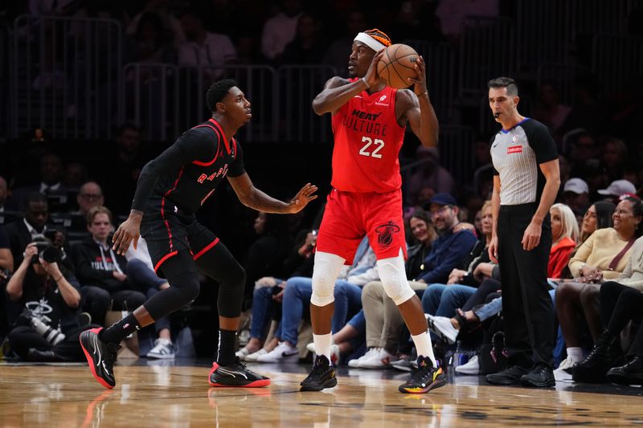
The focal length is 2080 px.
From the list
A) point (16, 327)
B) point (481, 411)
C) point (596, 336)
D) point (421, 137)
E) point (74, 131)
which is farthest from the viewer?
point (74, 131)

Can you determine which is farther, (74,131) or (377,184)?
(74,131)

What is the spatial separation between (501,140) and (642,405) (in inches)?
124

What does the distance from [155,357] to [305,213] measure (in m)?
4.74

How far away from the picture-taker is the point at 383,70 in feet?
37.5

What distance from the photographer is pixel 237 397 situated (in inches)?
436

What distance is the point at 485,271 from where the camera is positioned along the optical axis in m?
16.5

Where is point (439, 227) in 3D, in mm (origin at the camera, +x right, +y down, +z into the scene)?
(1046, 121, 18453)

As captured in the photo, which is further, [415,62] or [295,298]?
[295,298]

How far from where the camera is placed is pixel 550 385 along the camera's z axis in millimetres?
13156

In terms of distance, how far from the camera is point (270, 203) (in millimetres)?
12883

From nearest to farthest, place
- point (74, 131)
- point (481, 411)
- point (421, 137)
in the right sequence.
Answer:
point (481, 411), point (421, 137), point (74, 131)

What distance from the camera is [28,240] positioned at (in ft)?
63.4

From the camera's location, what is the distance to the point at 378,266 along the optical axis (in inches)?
473

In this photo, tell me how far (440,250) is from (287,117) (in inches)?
254

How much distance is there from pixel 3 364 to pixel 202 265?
423 cm

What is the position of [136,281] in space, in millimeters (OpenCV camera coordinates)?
(-1752, 639, 19641)

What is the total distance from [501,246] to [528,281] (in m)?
0.36

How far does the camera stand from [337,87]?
469 inches

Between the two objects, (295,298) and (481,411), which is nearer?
(481,411)

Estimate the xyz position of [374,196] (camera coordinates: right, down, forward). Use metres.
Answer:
(0.31, -0.10, 11.95)

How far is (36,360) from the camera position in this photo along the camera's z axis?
17375mm

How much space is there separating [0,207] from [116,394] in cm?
1031
